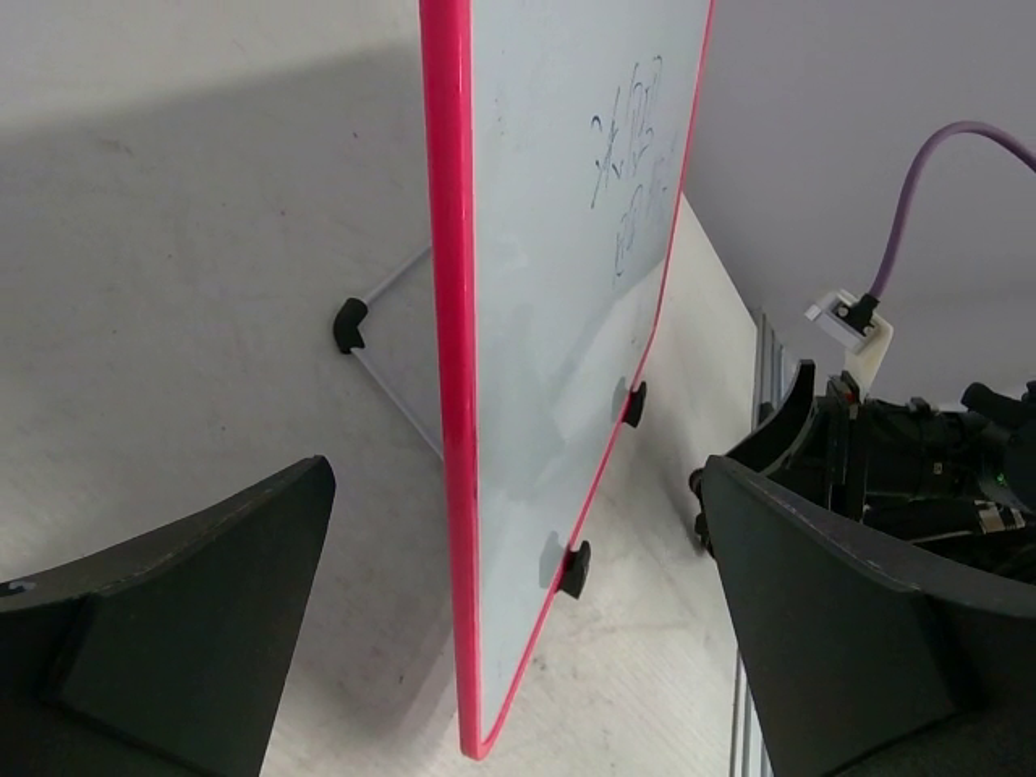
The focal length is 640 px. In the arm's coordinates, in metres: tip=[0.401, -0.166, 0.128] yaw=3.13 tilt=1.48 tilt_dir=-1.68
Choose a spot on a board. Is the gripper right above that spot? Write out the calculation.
Board: at (559, 104)
Spot straight below the gripper: (498, 478)
Offset right in the picture ≈ -0.033 m, ignoring height (the point only appears right of the landing spot because of the viewpoint)
Offset up in the picture ≈ 0.064 m
Picture right, in the arm's axes = (cos(yaw), sin(yaw)) = (cos(3.13), sin(3.13)) = (-1.000, 0.012)
Picture up, in the arm's axes = (-sin(yaw), cos(yaw)) = (-0.012, -1.000)
Move = offset right × picture right + offset up × picture up = -0.033 × (-1.000, 0.012) + 0.064 × (-0.012, -1.000) = (0.032, -0.064) m
Target = tip + move = (0.401, -0.166) + (0.032, -0.064) = (0.433, -0.230) m
Distance to move = √(0.032² + (-0.064)²) = 0.072 m
Lined up (within 0.02 m)? 0.072 ≥ 0.02, so no
